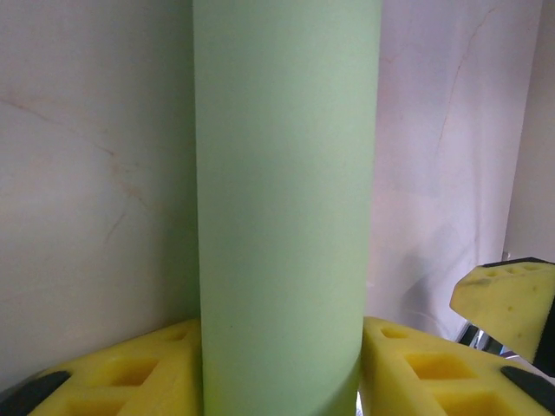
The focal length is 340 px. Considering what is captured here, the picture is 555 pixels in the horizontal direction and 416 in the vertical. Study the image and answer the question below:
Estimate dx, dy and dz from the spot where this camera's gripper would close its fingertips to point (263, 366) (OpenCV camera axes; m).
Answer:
(-0.004, -0.006, -0.031)

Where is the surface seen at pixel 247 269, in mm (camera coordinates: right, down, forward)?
(-5, 11, 60)

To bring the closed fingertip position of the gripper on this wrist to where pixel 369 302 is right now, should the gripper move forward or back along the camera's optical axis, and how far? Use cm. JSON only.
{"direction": "forward", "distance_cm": 8.4}

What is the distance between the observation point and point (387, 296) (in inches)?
7.65

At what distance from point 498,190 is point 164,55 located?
1.369ft

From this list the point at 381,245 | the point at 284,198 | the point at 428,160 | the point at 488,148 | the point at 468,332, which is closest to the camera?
the point at 284,198

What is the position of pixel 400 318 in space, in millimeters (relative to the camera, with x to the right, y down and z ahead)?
(78, 71, 216)

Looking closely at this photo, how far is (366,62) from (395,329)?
6.0 centimetres

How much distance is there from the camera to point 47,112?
0.061m

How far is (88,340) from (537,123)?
592 millimetres

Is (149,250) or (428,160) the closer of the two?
(149,250)

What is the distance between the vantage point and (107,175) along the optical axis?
2.78 inches

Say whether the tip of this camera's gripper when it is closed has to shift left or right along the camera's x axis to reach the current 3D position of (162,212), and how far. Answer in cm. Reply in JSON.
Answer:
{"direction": "left", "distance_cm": 2.9}

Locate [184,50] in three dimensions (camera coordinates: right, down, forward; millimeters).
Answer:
(-22, -36, 78)

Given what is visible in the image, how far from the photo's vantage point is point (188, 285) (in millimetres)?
91

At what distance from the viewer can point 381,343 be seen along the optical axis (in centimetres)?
7.5

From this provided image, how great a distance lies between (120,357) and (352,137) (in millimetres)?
65

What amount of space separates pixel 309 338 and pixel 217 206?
0.030 metres

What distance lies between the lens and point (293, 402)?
0.063 m

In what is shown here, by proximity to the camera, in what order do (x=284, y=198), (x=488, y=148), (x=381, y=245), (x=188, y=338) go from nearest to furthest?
(x=284, y=198)
(x=188, y=338)
(x=381, y=245)
(x=488, y=148)

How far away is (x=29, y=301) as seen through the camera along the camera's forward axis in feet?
0.210

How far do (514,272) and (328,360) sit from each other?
7.32 inches

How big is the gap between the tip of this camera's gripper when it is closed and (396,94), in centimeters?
12.4

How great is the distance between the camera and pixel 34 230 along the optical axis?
0.206ft

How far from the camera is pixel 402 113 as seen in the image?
0.169m

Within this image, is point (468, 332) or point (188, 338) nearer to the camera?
point (188, 338)

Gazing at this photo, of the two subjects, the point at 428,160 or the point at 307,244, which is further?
the point at 428,160
